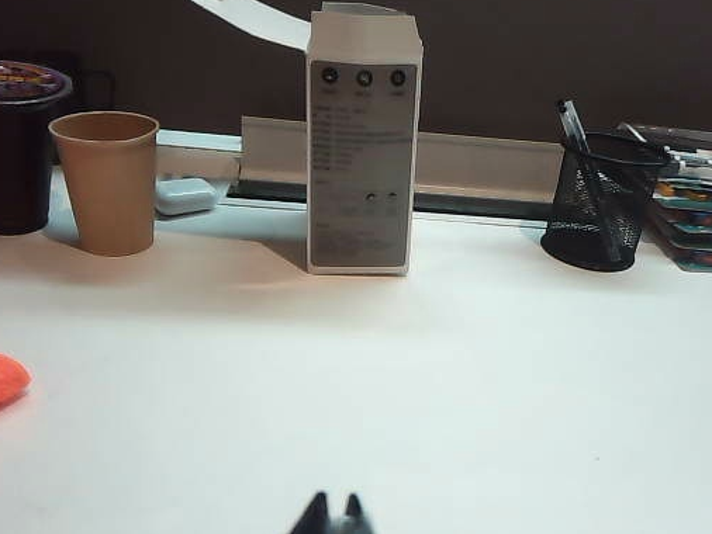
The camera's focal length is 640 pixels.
Question: Need to know the nearer one: the surface at (214, 522) or the surface at (42, 302).
Answer: the surface at (214, 522)

Question: What is the distance between the camera and the surface at (550, 499)?
Answer: 30.8 cm

Question: From the camera, how far is the surface at (308, 264)?
Answer: 49.1 cm

Question: I'm trying to figure out if the surface at (455, 375) or the surface at (317, 3) is closer to the camera. Which?
Answer: the surface at (455, 375)

Question: What distance separates the surface at (550, 499) from the surface at (42, 302)?
Answer: 33.7 cm

